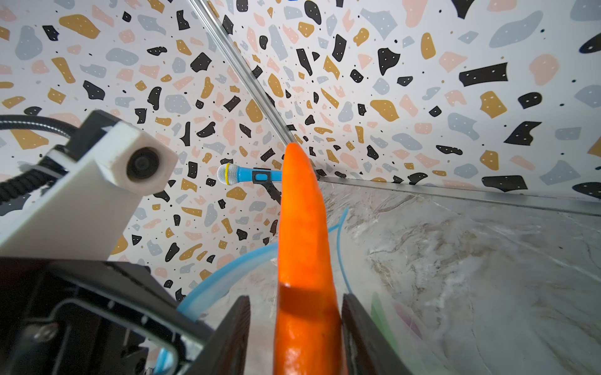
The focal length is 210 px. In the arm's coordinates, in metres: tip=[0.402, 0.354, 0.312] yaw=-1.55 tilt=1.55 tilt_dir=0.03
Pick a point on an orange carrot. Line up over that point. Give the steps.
Orange carrot: at (307, 349)
Where the gripper would land: (294, 305)
Offset right in the picture ≈ 0.005 m
Offset up in the picture ≈ -0.017 m
Picture right, in the arm's axes = (cos(yaw), sin(yaw)) = (cos(-1.55), sin(-1.55)) = (0.021, -1.000)
Picture up, in the arm's axes = (-sin(yaw), cos(yaw)) = (1.000, 0.021)
Move = offset right × picture right + offset up × picture up = 0.005 × (0.021, -1.000) + (-0.017) × (1.000, 0.021) = (-0.017, -0.005) m
Target = tip + move = (0.402, 0.354) + (-0.017, -0.005) = (0.385, 0.349) m
Length of the move = √((-0.017)² + (-0.005)²) = 0.018 m
Lined up already (within 0.02 m)? 0.018 < 0.02, so yes
